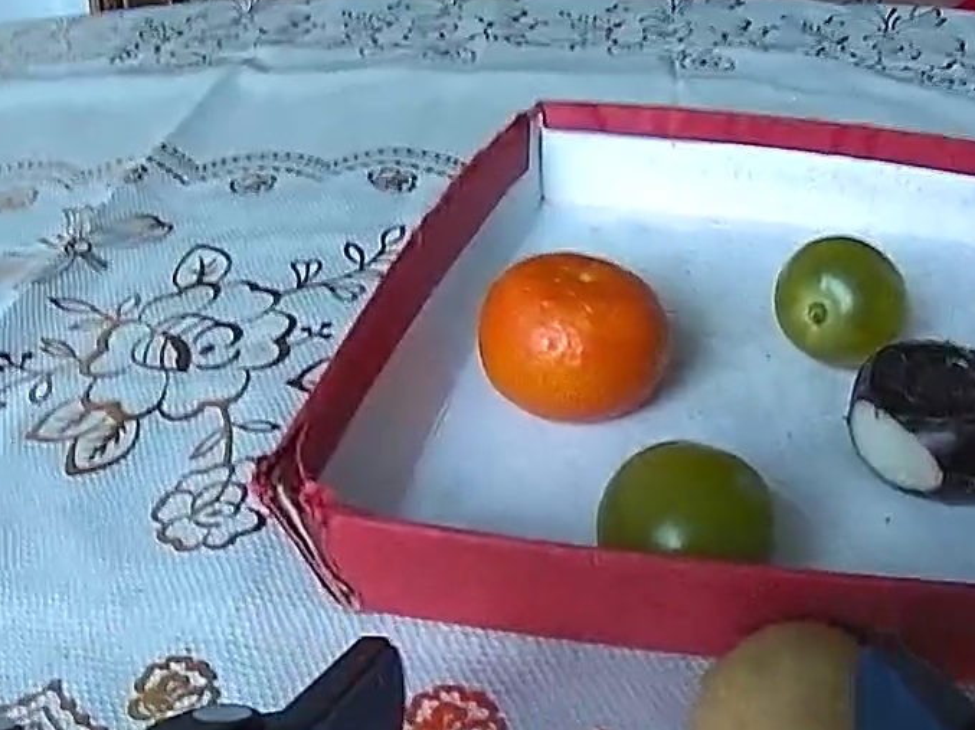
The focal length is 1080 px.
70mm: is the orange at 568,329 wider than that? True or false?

false

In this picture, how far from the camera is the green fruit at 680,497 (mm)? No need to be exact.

189mm

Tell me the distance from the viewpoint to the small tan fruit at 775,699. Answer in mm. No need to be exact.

161mm

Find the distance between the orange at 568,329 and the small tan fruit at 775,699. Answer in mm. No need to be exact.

102mm

